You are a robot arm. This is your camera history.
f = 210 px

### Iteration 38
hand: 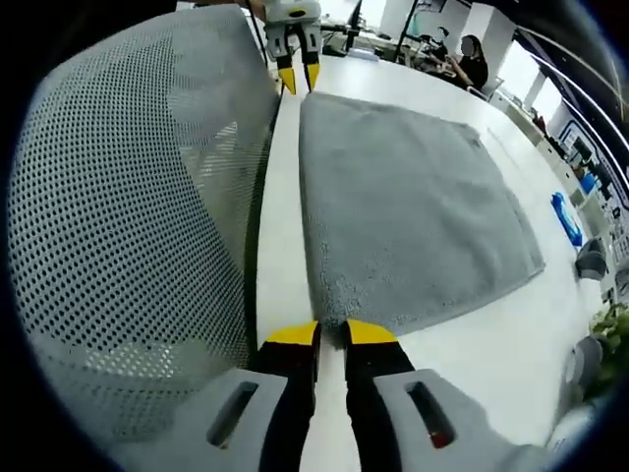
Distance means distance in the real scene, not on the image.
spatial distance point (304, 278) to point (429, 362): 12.0 centimetres.
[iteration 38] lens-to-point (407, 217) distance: 18.7 centimetres.

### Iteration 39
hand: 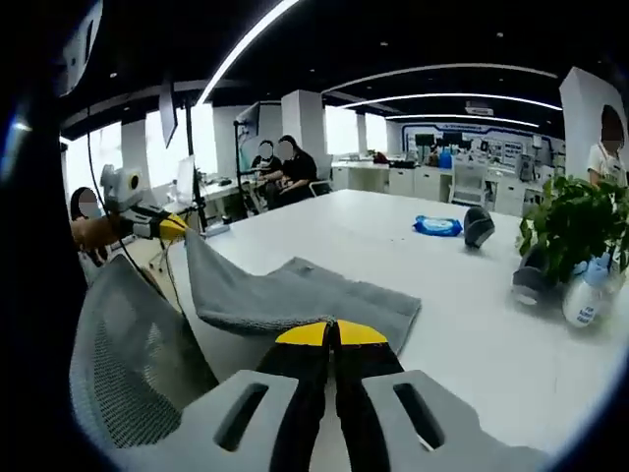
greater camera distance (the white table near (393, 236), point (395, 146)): Point (395, 146).
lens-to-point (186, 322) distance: 33.5 centimetres.
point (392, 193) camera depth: 296.8 centimetres.
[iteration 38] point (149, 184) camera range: 8.0 centimetres.
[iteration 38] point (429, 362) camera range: 12.1 centimetres.
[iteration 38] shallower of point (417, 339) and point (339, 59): Point (417, 339).
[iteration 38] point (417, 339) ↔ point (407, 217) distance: 11.1 centimetres.
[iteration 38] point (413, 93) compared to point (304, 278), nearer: Point (304, 278).
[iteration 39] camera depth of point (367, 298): 37.4 centimetres.
